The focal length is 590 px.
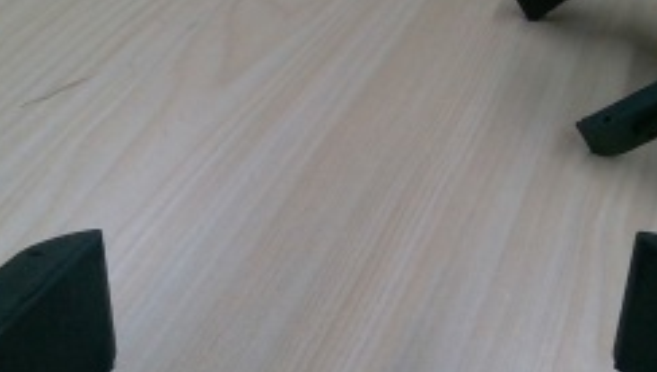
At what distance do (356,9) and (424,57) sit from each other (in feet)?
0.150

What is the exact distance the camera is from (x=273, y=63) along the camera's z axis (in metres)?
0.269

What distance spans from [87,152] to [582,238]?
19.3 centimetres

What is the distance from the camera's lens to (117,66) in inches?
10.14

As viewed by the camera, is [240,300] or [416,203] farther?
[416,203]

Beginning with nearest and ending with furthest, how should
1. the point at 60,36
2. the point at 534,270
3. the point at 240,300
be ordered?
the point at 240,300, the point at 534,270, the point at 60,36

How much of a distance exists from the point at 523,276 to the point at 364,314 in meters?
0.061

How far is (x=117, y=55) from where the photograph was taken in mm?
262

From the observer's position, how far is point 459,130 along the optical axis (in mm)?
254

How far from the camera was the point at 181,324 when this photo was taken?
184 mm

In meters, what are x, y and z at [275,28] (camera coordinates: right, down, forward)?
(-0.025, -0.075, 0.285)

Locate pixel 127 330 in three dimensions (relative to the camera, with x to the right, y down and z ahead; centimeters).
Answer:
(-6.4, 4.6, 18.1)

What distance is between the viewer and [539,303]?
0.669 feet

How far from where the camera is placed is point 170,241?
20.4 centimetres

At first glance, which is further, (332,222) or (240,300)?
(332,222)

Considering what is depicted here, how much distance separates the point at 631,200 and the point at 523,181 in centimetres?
4.5

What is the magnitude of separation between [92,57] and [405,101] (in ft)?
0.456

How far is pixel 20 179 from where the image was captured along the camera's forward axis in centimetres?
21.4

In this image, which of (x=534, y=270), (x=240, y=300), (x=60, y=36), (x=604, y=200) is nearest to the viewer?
(x=240, y=300)

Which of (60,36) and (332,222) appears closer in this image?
(332,222)

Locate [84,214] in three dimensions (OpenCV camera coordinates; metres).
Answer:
(-0.087, 0.010, 0.207)

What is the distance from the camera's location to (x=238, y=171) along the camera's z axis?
0.744 feet

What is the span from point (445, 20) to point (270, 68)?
9.8 centimetres
